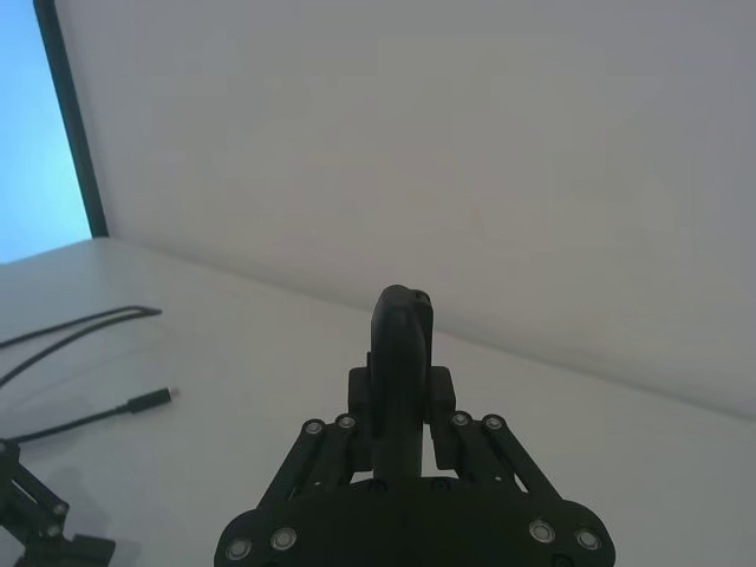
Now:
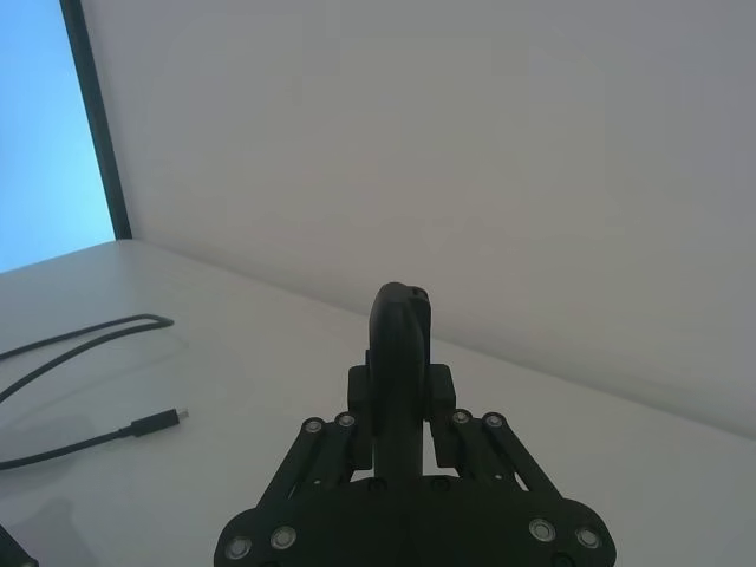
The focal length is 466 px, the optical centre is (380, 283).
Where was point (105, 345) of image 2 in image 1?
[94, 335]
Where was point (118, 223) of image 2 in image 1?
[95, 222]
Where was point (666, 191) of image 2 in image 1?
[595, 189]
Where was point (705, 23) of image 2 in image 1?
[619, 48]
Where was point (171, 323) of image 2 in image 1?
[158, 312]
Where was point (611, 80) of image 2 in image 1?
[547, 94]
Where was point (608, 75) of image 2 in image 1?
[545, 88]
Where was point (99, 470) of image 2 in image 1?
[102, 441]
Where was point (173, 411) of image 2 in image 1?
[165, 390]
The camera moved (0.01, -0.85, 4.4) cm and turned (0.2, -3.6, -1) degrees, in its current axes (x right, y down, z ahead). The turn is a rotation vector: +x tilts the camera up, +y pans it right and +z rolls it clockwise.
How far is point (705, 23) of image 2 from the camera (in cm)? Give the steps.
In image 1: (619, 48)
Lens distortion: small
Without the rotation = (619, 48) rotated by (-0.2, 3.6, 1) degrees = (661, 46)
Parallax in x = 661 - 705 = -44 px
Pixels from centre = 661 - 380 = 281 px
Depth = (focal length * move right - pixels from centre * move ahead) / parallax = (466 * 0.01 - 281 * 4.4) / (-44) = (4.66 - 1236.4) / (-44) = -1231.74 / (-44) = 28.0 cm
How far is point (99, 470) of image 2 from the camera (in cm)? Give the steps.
In image 1: (102, 441)
Lens distortion: small
Without the rotation = (102, 441) rotated by (-0.2, 3.6, 1) degrees = (137, 433)
Parallax in x = 137 - 99 = 38 px
Pixels from centre = 137 - 380 = -243 px
Depth = (focal length * move right - pixels from centre * move ahead) / parallax = (466 * 0.01 - (-243) * 4.4) / 38 = (4.66 - (-1069.2)) / 38 = 1073.86 / 38 = 28.3 cm
